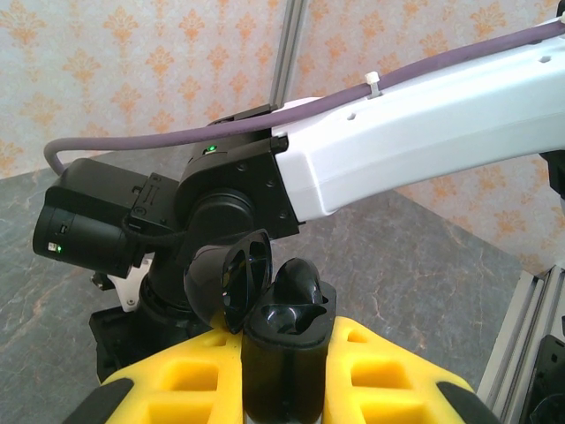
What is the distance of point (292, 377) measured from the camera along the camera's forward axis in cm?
7.2

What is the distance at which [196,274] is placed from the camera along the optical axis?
0.256 feet

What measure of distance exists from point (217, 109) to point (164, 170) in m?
0.252

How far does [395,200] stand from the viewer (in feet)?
2.408

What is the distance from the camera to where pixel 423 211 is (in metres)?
0.718

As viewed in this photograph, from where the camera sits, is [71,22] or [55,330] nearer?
[55,330]

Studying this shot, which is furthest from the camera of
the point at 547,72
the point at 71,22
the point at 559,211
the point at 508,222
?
the point at 508,222

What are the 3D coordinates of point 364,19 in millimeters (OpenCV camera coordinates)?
(183, -411, 735)

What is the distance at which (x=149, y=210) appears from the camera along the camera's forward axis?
0.214 meters

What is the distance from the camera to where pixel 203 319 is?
0.257ft

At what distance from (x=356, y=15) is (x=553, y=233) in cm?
58.6

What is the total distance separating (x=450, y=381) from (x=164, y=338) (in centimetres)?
23.6

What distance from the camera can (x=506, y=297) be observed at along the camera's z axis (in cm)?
55.7

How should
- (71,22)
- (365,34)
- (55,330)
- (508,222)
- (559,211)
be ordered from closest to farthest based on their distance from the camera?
(55,330)
(71,22)
(559,211)
(508,222)
(365,34)

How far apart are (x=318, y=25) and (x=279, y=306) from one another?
34.02 inches

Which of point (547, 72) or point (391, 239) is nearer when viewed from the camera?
point (547, 72)

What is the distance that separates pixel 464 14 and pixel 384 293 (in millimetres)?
516

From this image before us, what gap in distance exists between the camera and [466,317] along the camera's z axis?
0.506m

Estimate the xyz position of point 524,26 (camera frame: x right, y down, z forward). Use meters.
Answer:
(0.407, -0.306, 0.568)

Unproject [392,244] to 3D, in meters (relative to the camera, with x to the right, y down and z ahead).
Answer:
(0.201, 0.055, 0.610)

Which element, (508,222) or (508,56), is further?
(508,222)

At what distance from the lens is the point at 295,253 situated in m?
0.544

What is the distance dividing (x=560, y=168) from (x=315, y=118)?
186 mm
